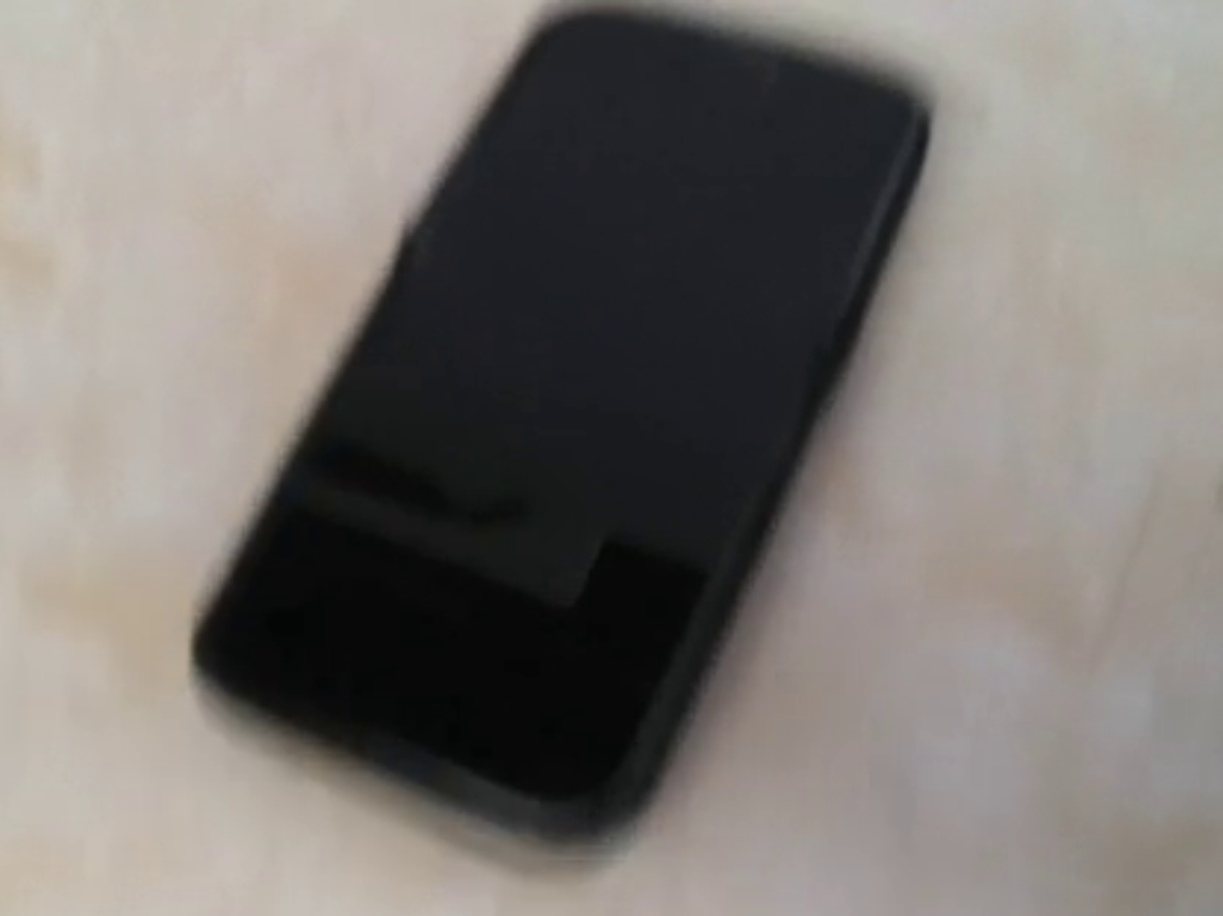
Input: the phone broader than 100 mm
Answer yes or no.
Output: no
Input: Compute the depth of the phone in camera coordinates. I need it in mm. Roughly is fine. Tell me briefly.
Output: Maybe 229 mm.
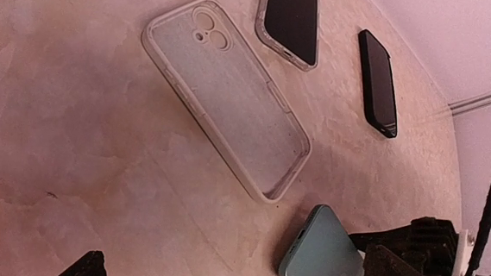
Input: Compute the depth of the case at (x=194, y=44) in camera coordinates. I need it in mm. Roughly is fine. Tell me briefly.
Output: Maybe 212 mm.
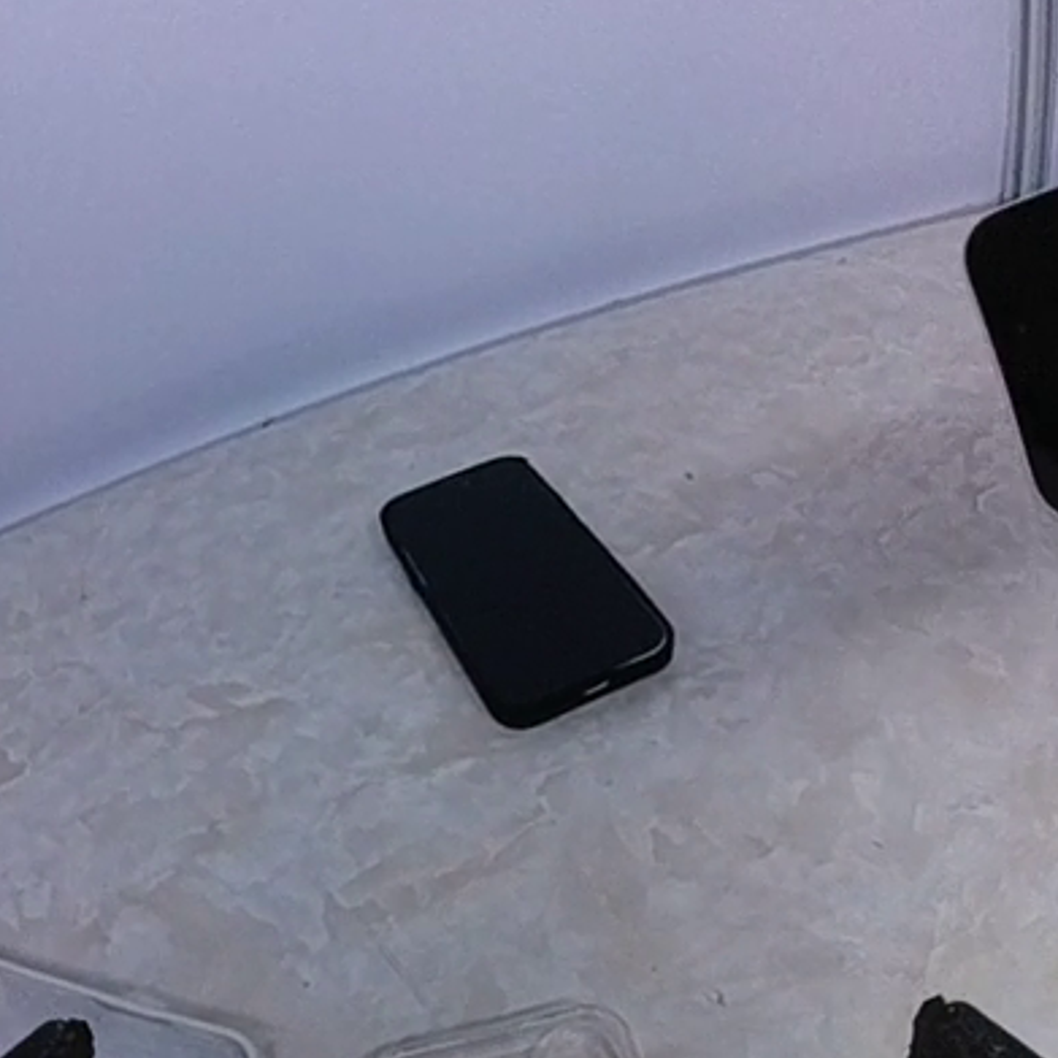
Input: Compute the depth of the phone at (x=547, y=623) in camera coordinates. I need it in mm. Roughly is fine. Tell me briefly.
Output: Maybe 366 mm.
